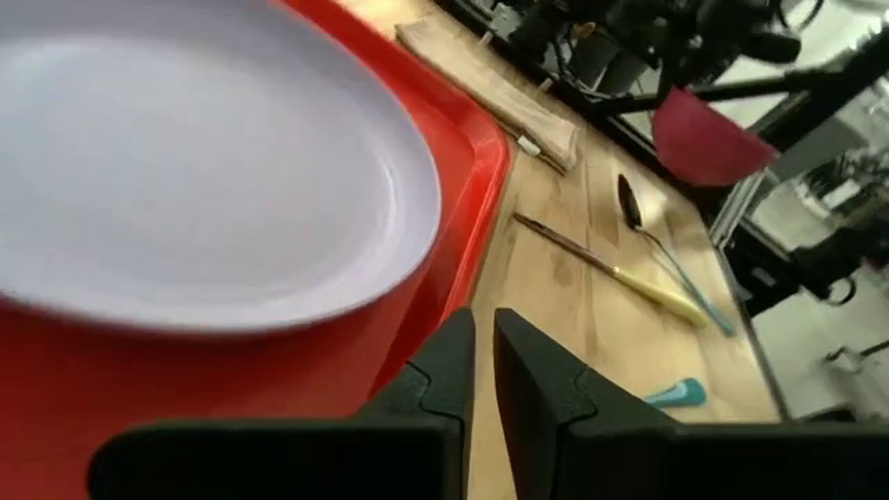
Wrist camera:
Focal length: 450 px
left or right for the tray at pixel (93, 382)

Left.

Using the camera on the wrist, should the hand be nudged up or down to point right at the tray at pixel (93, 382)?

Down.

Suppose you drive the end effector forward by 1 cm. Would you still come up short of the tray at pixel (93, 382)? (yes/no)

Yes.

